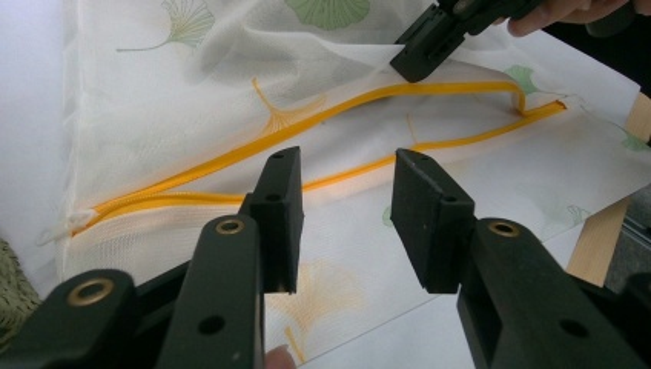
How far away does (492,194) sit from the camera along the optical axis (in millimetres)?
220

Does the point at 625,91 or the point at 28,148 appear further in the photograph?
the point at 625,91

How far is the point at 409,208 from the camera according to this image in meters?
0.099

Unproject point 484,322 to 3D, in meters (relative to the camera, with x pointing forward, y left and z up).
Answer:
(0.069, -0.033, -0.029)

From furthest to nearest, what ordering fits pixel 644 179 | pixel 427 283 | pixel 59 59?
1. pixel 644 179
2. pixel 59 59
3. pixel 427 283

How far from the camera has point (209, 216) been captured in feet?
0.547

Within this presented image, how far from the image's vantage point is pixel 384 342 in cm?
15.2

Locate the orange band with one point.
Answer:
(330, 116)

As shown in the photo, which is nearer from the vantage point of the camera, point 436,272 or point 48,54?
point 436,272

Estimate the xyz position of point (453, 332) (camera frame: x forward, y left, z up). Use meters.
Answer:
(0.162, -0.062, -0.072)

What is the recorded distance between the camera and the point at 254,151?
0.197 metres

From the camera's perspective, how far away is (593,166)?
257 mm

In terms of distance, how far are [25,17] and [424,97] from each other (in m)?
0.289

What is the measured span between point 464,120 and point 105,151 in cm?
24.2

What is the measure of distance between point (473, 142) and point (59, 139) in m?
0.264

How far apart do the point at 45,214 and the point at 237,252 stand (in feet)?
0.487

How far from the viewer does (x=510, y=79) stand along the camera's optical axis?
28.3cm

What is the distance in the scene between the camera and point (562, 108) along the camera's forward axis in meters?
0.295
